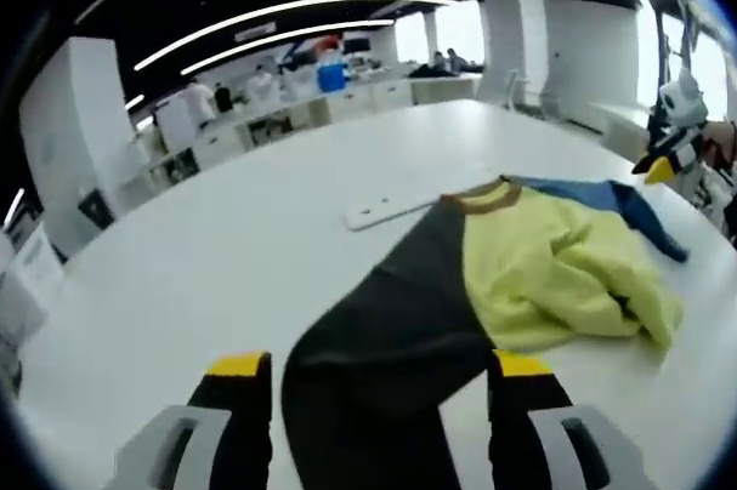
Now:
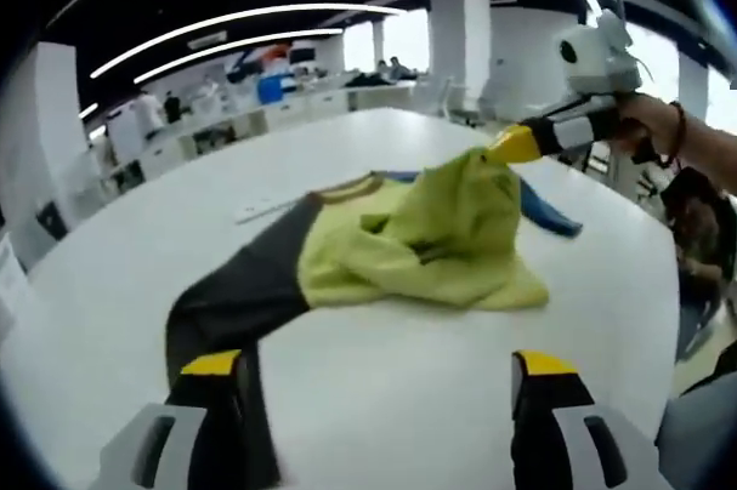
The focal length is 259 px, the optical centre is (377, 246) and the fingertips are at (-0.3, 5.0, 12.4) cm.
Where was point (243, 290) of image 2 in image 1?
[402, 335]
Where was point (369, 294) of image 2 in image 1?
[562, 336]
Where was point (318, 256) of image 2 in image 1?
[495, 288]
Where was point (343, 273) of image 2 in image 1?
[534, 313]
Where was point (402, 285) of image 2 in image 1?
[597, 326]
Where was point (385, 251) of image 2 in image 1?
[583, 288]
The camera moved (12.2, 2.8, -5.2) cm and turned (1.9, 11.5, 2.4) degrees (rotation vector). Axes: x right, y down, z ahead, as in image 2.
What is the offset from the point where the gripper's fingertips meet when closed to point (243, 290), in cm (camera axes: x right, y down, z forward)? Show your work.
Match in image 1: (402, 335)
Lens distortion: too large to triangulate
Depth ≈ 23.5 cm
Right of the camera ≈ -13.6 cm
Down from the camera ≈ 4.5 cm
Offset = (right, down, depth) - fingertips = (-13.6, 4.5, 23.5) - (-0.3, 5.0, 12.4) = (-13.3, -0.5, 11.1) cm
Would the fingertips close on that exact spot? no
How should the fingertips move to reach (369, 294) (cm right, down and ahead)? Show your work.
Match in image 1: (562, 336)
Lens distortion: too large to triangulate
Depth ≈ 23.4 cm
Right of the camera = (x - centre x) × depth / focal length = (369 - 377) × 23.4 / 259 = -0.7 cm
Down from the camera = (y - centre y) × depth / focal length = (294 - 246) × 23.4 / 259 = 4.3 cm
Offset = (right, down, depth) - fingertips = (-0.7, 4.3, 23.4) - (-0.3, 5.0, 12.4) = (-0.4, -0.7, 11.0) cm
Would the fingertips close on that exact spot? no
